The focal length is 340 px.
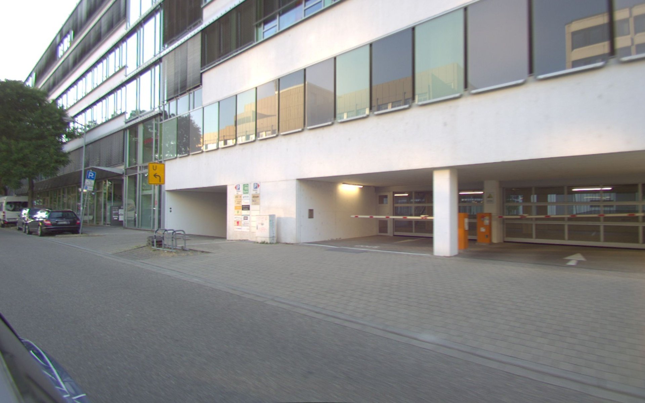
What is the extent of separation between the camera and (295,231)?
12.2 meters

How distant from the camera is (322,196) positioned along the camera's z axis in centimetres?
1333

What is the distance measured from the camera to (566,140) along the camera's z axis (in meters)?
7.01

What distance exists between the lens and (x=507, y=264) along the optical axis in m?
7.39

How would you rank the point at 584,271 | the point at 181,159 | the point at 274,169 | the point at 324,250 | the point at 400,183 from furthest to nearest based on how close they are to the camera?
the point at 181,159 > the point at 400,183 > the point at 274,169 > the point at 324,250 > the point at 584,271

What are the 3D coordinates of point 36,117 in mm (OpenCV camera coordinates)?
(-19091, -5515, 22789)

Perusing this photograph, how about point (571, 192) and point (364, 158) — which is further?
point (571, 192)

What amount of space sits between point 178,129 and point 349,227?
40.4ft

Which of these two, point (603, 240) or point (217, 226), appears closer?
point (603, 240)

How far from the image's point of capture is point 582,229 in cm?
1120

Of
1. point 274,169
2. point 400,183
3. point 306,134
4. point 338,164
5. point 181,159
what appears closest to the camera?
point 338,164

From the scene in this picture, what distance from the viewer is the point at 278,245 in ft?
37.8

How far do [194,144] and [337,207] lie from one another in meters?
8.26

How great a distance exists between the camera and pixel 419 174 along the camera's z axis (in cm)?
1093

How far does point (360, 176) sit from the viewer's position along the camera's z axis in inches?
448

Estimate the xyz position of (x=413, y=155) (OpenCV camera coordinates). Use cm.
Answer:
(264, -118, 922)

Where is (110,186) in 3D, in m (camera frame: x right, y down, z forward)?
(-17.69, -1.14, 28.66)

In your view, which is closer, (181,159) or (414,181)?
(414,181)

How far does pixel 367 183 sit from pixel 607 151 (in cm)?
868

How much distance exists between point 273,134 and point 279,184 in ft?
6.24

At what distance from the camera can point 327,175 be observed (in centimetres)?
1123

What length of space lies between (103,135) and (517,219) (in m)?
28.4

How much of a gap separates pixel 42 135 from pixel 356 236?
2309 cm
